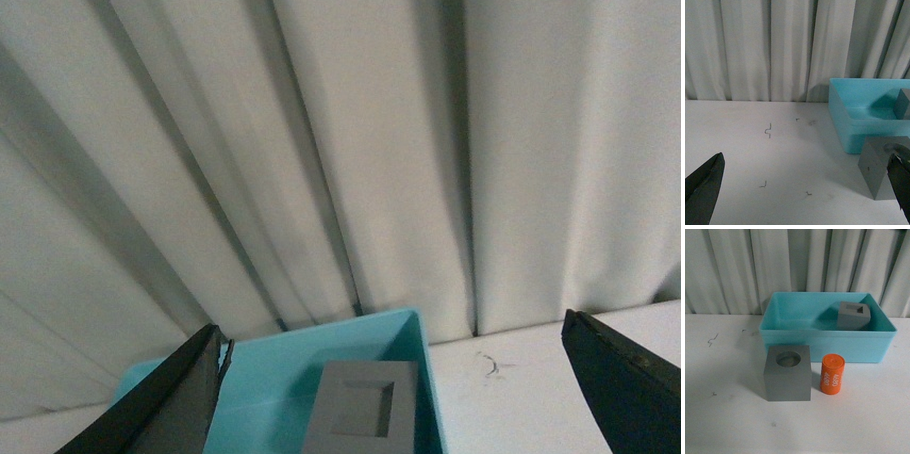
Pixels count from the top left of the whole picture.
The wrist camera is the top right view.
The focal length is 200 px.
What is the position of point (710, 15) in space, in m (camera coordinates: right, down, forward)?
(-0.233, -0.259, 0.521)

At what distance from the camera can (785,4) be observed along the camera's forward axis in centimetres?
51.1

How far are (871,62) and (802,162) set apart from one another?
1.240 feet

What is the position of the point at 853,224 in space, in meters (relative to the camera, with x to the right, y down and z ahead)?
(0.094, 0.188, 0.342)

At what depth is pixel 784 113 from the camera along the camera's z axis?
0.629m

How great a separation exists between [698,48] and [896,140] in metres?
0.555

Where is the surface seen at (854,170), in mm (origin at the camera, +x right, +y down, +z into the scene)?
(124, 127, 446)

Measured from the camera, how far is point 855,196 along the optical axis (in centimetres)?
39.0

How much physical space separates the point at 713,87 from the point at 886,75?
551 millimetres

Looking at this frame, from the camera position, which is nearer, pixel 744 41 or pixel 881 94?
pixel 744 41

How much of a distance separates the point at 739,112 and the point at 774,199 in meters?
0.327

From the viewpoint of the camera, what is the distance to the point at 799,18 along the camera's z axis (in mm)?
541

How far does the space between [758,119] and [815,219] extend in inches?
13.09

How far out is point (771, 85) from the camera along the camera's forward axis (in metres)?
0.651

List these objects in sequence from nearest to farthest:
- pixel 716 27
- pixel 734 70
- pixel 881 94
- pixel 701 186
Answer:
pixel 701 186
pixel 716 27
pixel 734 70
pixel 881 94

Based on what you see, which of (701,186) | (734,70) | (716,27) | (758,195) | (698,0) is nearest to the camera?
(701,186)

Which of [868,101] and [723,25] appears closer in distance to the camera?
[723,25]

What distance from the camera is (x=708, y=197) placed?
0.080 m

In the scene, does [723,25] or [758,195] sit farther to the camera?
[723,25]

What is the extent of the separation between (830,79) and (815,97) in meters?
0.098

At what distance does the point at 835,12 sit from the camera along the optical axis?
0.528m

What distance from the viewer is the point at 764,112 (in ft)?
2.054

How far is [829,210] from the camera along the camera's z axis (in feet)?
1.185
